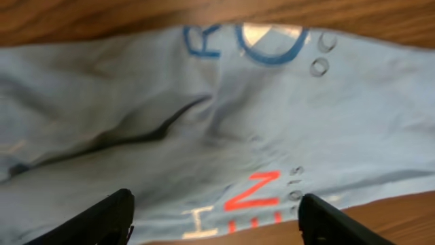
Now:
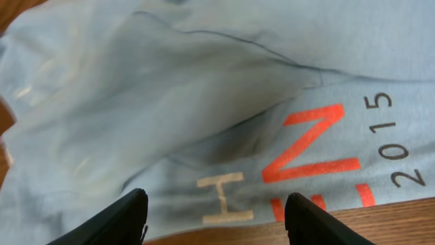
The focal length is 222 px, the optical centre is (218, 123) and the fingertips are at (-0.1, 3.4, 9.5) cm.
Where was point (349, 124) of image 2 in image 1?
[279, 180]
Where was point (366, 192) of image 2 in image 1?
[279, 215]
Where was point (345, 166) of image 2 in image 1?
[271, 202]
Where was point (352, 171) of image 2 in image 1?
[274, 204]
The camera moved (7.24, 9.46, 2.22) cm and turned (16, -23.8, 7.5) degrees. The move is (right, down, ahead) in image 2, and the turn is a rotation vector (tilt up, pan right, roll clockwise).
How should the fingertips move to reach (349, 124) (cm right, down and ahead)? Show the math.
In image 1: (279, 180)
Lens distortion: small
Corrected for the turn = (279, 180) rotated by (-16, 23.8, -7.5) degrees = (435, 261)
Disparity in y = 261 - 124 = 137 px
Pixels from centre = 261 - 123 = 138 px
Depth = (focal length * move down - pixels from centre * move ahead) / disparity = (222 * 9.46 - 138 * 2.22) / 137 = (2100.12 - 306.36) / 137 = 1793.76 / 137 = 13.1 cm
Right of the camera = (x - centre x) * depth / focal length = (349 - 218) * 13.1 / 222 = 7.7 cm
Down from the camera = (y - centre y) * depth / focal length = (124 - 123) * 13.1 / 222 = 0.1 cm
From the fingertips = (right, down, depth) - fingertips = (7.7, 0.1, 13.1) - (-0.1, 3.4, 9.5) = (7.8, -3.3, 3.6) cm
Between the fingers? no
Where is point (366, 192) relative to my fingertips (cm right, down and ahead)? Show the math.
In image 1: (279, 215)
Lens distortion: small
Corrected for the turn = (279, 215) rotated by (-16, 23.8, -7.5) degrees = (454, 322)
Disparity in y = 322 - 192 = 130 px
Pixels from centre = 322 - 123 = 199 px
Depth = (focal length * move down - pixels from centre * move ahead) / disparity = (222 * 9.46 - 199 * 2.22) / 130 = (2100.12 - 441.78) / 130 = 1658.34 / 130 = 12.8 cm
Right of the camera: about 8.7 cm
Down from the camera: about 4.0 cm
From the fingertips = (right, down, depth) - fingertips = (8.7, 4.0, 12.8) - (-0.1, 3.4, 9.5) = (8.8, 0.6, 3.3) cm
Between the fingers? no
